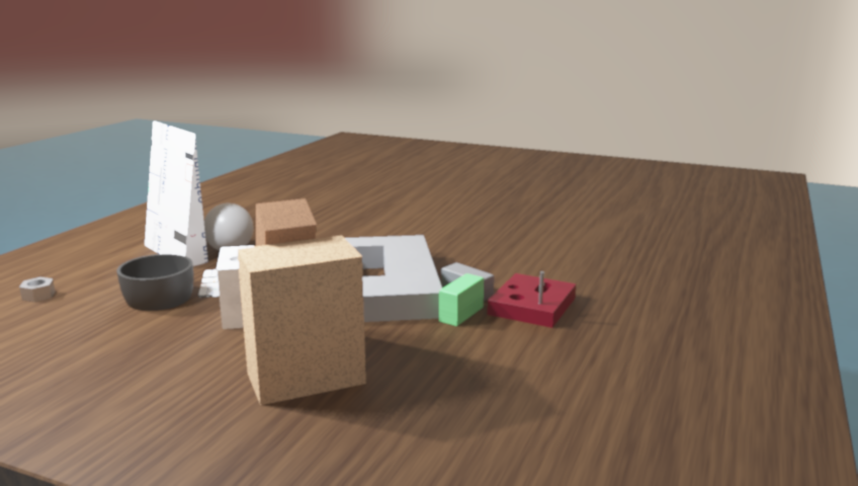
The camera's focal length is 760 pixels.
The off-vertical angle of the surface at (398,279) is 90 deg.
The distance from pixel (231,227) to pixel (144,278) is 18 cm.
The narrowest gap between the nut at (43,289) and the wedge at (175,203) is 15 cm.
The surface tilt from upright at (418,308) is 0 deg.
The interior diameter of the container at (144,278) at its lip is 8 cm.
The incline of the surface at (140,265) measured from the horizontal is 88 deg.
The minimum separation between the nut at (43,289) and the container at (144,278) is 9 cm.
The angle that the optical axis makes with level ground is 19 deg.
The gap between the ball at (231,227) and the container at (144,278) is 9 cm.
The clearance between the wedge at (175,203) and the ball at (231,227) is 1 cm.
